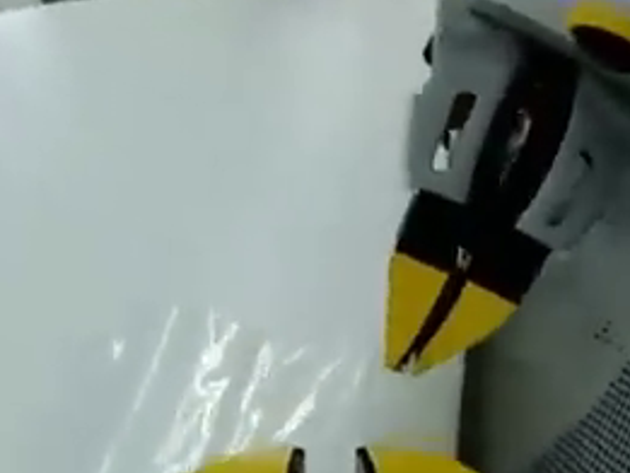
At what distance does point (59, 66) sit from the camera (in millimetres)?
602

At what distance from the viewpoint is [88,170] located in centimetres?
41.7

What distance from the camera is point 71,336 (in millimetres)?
290

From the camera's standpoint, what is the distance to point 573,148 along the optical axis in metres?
0.147

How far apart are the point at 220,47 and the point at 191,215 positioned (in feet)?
0.989

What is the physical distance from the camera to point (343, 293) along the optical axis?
30.2cm

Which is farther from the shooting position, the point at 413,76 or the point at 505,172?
the point at 413,76

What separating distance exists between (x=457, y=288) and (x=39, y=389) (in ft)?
0.791

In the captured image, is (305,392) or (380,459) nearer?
(380,459)

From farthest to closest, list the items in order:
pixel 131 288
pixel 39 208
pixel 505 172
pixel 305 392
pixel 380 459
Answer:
1. pixel 39 208
2. pixel 131 288
3. pixel 305 392
4. pixel 505 172
5. pixel 380 459

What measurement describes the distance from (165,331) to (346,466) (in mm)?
132

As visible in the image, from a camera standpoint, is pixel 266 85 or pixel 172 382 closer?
pixel 172 382

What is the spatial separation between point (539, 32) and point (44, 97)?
1.870 ft

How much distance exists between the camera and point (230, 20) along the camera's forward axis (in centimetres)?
64.2

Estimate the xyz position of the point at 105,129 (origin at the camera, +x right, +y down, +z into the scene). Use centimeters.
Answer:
(-20.6, -10.3, 46.5)

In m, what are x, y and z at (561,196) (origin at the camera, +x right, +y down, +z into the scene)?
(0.080, -0.012, 0.153)

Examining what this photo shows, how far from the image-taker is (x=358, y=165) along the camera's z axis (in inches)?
15.31

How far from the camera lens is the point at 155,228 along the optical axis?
35.6 centimetres

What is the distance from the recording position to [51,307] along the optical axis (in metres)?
0.308

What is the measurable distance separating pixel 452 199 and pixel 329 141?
0.265 m

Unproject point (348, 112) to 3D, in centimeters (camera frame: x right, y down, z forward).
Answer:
(3.0, -11.0, 44.6)

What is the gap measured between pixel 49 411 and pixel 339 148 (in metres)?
0.287

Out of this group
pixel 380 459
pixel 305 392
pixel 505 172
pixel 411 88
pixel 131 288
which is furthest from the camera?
pixel 411 88
